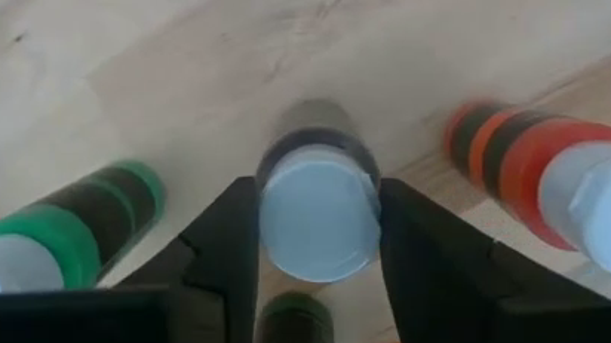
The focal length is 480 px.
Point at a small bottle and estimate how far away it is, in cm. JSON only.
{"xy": [610, 199], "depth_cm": 9.3}
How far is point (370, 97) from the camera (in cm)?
19.6
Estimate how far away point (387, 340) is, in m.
0.21
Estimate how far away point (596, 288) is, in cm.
19.7
